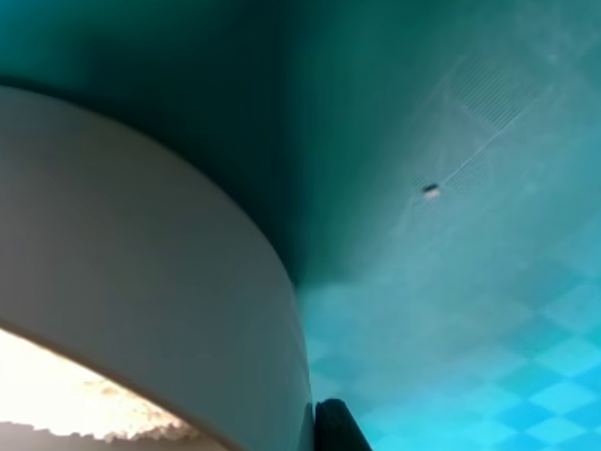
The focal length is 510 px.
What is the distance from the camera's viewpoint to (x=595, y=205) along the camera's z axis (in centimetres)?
8.5

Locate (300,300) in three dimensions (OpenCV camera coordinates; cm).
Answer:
(0.0, 1.6, 10.9)

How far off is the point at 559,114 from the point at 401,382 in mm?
78

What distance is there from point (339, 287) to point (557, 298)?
0.143ft

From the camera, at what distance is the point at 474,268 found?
0.098m

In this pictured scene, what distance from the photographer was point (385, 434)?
14.6 centimetres

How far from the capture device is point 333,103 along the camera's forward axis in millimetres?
78

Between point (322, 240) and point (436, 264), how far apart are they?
23mm

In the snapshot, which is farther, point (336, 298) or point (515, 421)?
point (515, 421)

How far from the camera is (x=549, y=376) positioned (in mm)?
119

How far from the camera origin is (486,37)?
0.069 meters

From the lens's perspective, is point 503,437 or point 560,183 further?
point 503,437

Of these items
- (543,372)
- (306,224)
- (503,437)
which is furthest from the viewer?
(503,437)

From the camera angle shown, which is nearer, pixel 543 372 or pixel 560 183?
pixel 560 183

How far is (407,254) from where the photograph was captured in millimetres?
98

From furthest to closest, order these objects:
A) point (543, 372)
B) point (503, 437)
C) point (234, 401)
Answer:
1. point (503, 437)
2. point (543, 372)
3. point (234, 401)

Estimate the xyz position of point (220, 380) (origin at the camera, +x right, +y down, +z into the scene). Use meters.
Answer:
(-0.010, 0.019, 0.062)

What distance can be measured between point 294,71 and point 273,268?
0.032 meters

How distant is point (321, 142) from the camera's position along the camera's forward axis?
0.083 metres

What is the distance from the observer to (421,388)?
0.128 m

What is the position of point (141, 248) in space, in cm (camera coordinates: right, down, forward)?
(-2.0, 0.3, 6.4)

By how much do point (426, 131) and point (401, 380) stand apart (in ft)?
0.236

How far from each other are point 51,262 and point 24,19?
0.041m
